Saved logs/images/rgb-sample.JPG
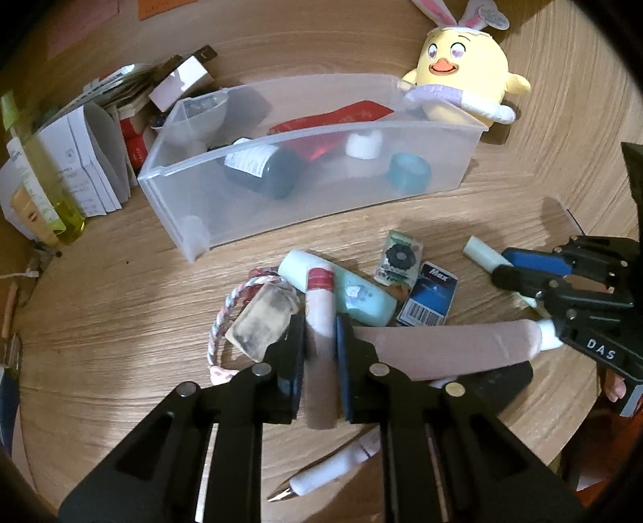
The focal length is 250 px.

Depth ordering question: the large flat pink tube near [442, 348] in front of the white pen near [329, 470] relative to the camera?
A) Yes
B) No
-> B) No
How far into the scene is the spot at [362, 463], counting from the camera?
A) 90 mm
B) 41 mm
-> A) 90 mm
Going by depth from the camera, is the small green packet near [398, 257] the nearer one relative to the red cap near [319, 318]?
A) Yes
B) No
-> B) No
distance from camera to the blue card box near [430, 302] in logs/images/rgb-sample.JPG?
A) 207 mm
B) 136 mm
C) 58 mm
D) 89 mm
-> B) 136 mm
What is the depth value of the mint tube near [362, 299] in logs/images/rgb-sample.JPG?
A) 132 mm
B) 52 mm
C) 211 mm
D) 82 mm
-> A) 132 mm
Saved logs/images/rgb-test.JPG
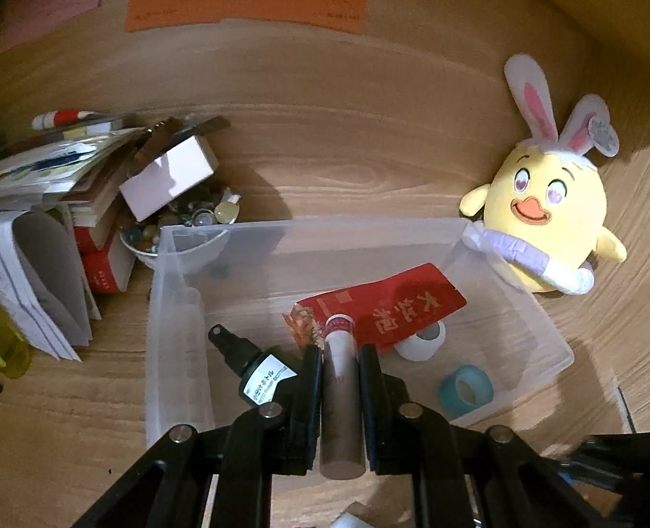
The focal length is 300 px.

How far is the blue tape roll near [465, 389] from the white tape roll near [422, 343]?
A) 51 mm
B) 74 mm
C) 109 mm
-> A) 51 mm
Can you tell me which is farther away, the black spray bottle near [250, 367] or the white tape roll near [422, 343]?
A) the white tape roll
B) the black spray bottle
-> A) the white tape roll
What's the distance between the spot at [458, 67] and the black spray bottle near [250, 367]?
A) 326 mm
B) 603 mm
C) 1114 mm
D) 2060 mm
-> A) 326 mm
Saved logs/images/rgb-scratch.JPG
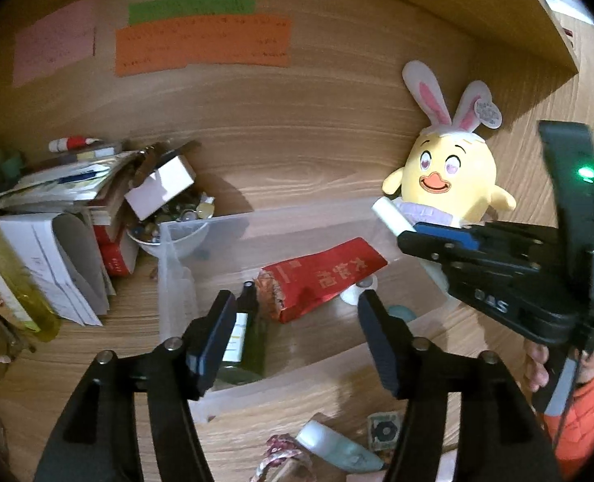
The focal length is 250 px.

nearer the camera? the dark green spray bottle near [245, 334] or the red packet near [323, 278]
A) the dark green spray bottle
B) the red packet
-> A) the dark green spray bottle
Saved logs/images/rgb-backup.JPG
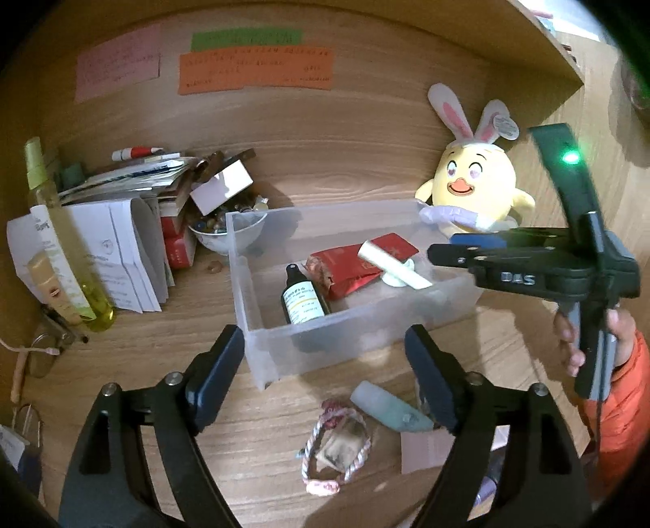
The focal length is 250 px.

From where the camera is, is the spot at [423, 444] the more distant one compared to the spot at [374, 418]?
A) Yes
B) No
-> B) No
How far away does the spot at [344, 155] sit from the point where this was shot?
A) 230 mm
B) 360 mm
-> B) 360 mm
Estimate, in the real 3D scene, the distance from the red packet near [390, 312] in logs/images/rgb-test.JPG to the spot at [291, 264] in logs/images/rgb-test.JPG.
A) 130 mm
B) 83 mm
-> B) 83 mm
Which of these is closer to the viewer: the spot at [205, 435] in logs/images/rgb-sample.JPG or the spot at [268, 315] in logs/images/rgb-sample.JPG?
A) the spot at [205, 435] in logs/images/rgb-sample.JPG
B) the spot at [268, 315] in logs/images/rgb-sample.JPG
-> A) the spot at [205, 435] in logs/images/rgb-sample.JPG
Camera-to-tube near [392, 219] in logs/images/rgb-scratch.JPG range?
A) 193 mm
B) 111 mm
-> A) 193 mm
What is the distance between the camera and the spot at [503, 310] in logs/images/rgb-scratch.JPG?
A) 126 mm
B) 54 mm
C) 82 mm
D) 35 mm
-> C) 82 mm
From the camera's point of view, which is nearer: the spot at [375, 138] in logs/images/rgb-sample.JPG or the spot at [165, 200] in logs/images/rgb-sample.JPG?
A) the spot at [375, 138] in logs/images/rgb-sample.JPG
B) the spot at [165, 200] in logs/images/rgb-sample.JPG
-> B) the spot at [165, 200] in logs/images/rgb-sample.JPG
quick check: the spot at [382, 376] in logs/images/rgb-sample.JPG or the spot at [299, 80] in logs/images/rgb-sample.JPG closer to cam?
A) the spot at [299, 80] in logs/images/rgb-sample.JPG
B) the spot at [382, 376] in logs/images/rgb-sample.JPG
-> B) the spot at [382, 376] in logs/images/rgb-sample.JPG
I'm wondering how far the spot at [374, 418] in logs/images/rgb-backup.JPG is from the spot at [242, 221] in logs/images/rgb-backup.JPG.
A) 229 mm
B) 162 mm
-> A) 229 mm
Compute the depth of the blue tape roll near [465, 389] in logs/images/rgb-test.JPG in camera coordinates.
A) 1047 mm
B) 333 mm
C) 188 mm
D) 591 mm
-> C) 188 mm
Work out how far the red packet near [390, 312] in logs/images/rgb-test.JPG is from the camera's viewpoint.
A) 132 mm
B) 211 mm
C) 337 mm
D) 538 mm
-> B) 211 mm
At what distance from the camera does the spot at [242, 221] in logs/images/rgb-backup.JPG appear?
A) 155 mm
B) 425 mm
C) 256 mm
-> C) 256 mm
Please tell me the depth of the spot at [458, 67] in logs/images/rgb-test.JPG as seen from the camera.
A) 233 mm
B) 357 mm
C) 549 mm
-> A) 233 mm
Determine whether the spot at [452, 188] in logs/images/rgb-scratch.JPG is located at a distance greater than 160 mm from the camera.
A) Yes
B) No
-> A) Yes
